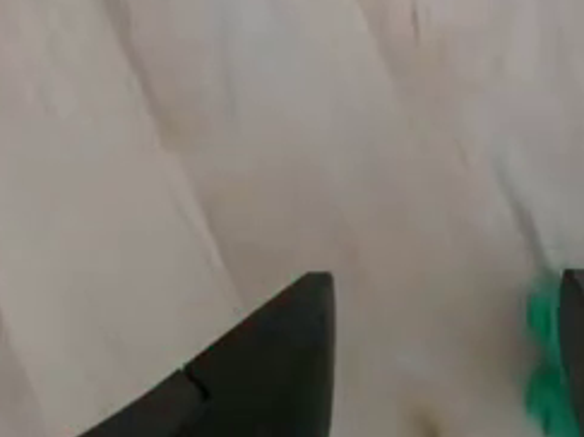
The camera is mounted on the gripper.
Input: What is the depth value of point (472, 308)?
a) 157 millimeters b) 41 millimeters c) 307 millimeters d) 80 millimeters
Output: a) 157 millimeters
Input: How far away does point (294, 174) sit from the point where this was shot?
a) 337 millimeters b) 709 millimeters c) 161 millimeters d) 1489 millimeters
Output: c) 161 millimeters
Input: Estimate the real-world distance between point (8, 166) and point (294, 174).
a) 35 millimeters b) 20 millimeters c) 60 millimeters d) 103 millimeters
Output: c) 60 millimeters
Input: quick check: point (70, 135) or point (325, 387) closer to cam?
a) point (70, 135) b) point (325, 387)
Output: b) point (325, 387)
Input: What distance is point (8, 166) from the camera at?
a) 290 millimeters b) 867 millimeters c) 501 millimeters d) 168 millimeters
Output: d) 168 millimeters
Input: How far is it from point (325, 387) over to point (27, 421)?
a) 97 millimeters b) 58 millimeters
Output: a) 97 millimeters
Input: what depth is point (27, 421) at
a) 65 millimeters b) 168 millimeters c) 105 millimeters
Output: b) 168 millimeters
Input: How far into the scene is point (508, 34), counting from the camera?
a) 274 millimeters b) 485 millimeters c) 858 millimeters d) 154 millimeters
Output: d) 154 millimeters
